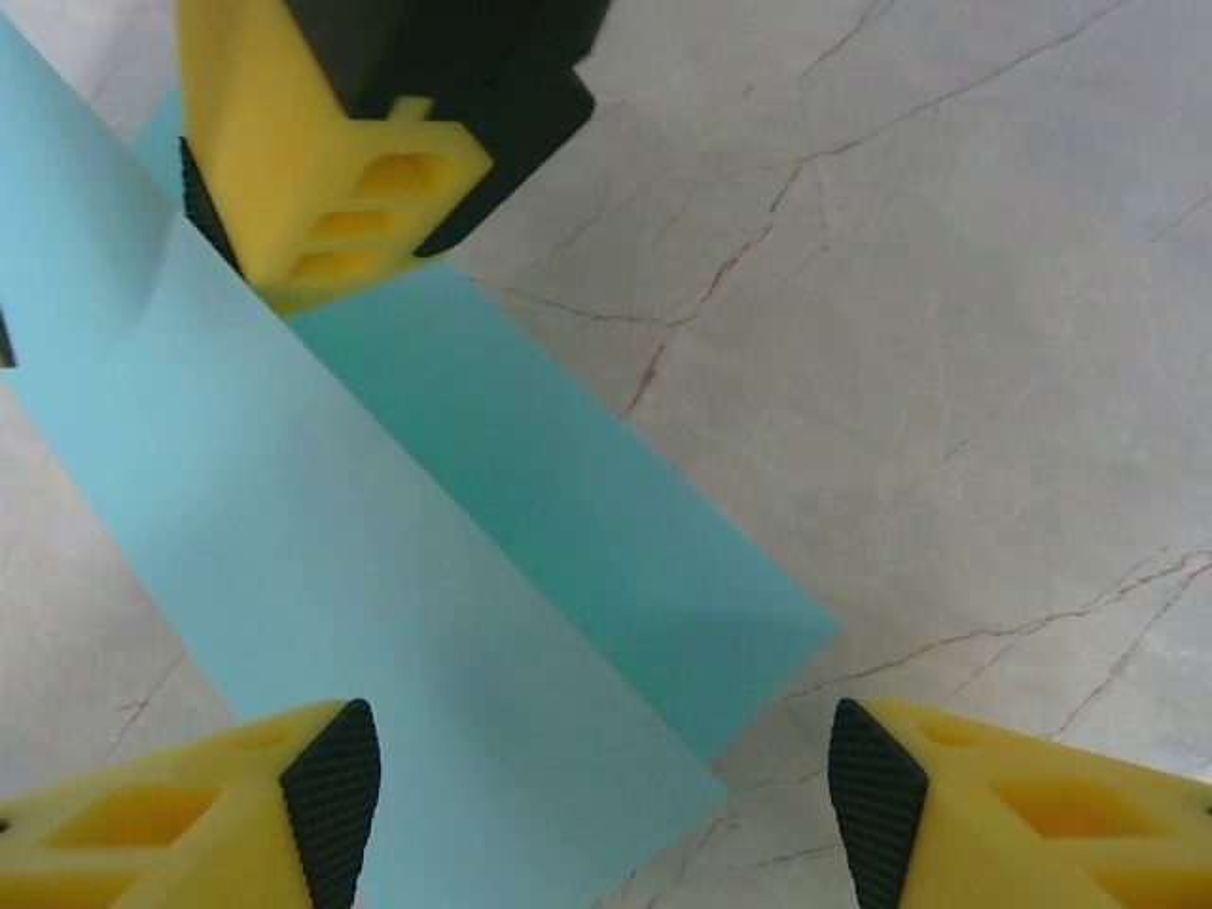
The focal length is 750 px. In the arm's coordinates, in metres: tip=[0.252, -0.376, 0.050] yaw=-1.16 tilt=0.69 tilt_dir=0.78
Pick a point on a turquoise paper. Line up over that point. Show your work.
Turquoise paper: pixel (675, 597)
Going straight down, the gripper lands at: (655, 702)
Offset right in the image ≈ 0.004 m
Offset up in the image ≈ 0.018 m
Image right, in the arm's axes = (cos(yaw), sin(yaw)) = (cos(-1.16), sin(-1.16)) = (0.399, -0.917)
Image up, in the arm's axes = (-sin(yaw), cos(yaw)) = (0.917, 0.399)
Move = offset right × image right + offset up × image up = 0.004 × (0.399, -0.917) + 0.018 × (0.917, 0.399) = (0.018, 0.004) m
New position = tip + move = (0.252, -0.376) + (0.018, 0.004) = (0.270, -0.372) m
Distance to move = √(0.018² + 0.004²) = 0.018 m
Lined up before moving (within 0.02 m)? 0.018 < 0.02, so yes
